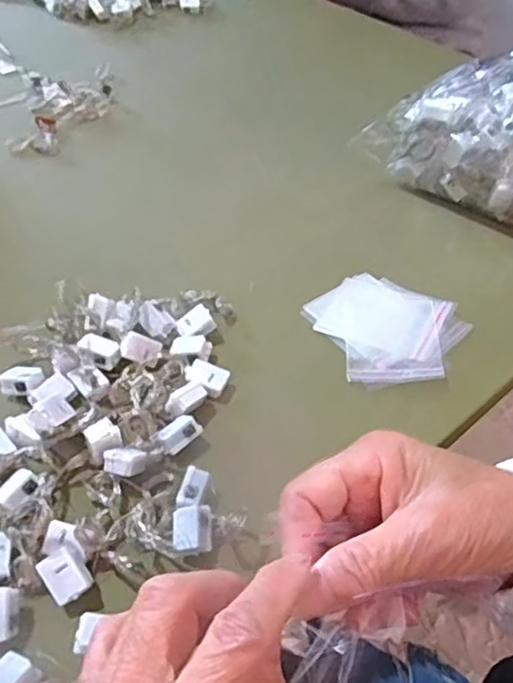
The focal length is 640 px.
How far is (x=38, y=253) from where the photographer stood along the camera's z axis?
1.876ft

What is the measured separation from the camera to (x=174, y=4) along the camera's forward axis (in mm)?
899

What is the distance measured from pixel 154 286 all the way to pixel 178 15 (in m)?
0.509

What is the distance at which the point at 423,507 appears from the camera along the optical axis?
0.214m

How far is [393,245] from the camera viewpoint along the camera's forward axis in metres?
0.550

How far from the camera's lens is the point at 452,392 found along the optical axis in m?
0.437

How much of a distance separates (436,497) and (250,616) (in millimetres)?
80

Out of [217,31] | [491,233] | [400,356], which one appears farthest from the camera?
[217,31]

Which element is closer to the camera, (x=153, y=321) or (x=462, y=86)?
(x=153, y=321)

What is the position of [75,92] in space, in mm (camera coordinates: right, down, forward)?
(-177, -246, 710)

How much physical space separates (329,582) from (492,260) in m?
0.401

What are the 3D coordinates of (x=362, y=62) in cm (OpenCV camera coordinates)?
(12.9, -32.7, 79.5)

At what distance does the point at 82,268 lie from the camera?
56.0cm

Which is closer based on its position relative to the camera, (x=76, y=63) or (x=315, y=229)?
(x=315, y=229)

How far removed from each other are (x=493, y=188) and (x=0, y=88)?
51.4 cm

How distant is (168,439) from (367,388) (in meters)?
0.140

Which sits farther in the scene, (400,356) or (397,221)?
(397,221)

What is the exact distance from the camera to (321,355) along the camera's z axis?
460 millimetres

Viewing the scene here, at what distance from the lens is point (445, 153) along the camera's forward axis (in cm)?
55.8

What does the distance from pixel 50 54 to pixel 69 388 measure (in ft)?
1.701

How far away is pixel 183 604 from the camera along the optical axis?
0.189 metres

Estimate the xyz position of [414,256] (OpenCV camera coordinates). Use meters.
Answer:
(0.135, -0.070, 0.538)

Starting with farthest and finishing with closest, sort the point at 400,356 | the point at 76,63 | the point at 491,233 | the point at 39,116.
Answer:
the point at 76,63 > the point at 39,116 > the point at 491,233 > the point at 400,356
